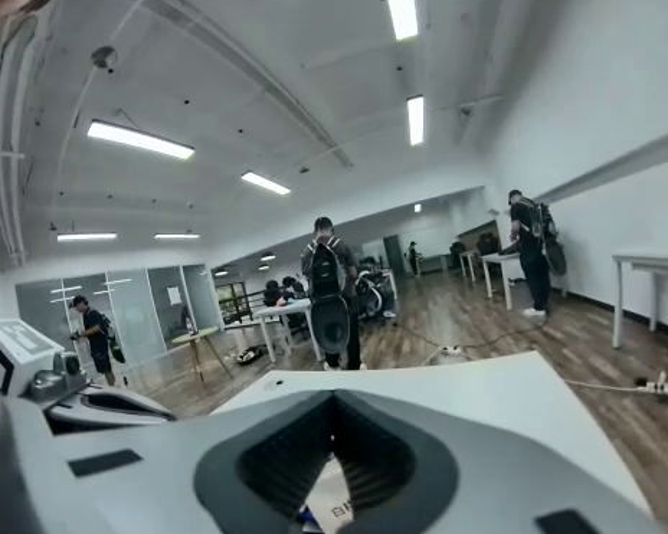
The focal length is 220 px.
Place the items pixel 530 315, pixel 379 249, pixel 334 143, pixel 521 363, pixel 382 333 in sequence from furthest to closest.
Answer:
pixel 379 249, pixel 334 143, pixel 382 333, pixel 530 315, pixel 521 363

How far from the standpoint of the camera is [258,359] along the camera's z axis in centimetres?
302.8

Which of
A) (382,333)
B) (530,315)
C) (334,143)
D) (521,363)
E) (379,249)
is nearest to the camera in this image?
(521,363)

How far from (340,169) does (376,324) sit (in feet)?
10.814

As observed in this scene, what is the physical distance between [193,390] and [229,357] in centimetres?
101.8

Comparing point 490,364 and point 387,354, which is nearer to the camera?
point 490,364

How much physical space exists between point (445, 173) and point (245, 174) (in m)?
3.723

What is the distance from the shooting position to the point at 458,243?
4.851 m

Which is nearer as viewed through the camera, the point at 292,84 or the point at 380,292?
the point at 292,84

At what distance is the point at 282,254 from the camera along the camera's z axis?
5165mm

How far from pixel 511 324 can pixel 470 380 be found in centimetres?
243.8

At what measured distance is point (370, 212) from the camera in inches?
179.39

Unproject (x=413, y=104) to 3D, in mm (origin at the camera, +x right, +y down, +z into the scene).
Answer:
(960, -2001, 2264)

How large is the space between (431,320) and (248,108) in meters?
3.938

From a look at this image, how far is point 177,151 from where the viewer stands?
205.4 centimetres

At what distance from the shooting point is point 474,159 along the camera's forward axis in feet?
12.248

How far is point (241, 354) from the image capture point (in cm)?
312.3

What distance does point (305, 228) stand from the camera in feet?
16.118

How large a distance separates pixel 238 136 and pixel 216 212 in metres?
2.947

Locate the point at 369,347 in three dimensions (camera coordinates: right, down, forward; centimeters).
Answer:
(44.2, 100.7, 259.3)

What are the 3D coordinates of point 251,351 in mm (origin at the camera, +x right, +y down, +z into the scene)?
(-1318, 1333, 3178)

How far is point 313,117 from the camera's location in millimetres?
2902

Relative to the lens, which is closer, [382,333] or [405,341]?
[405,341]
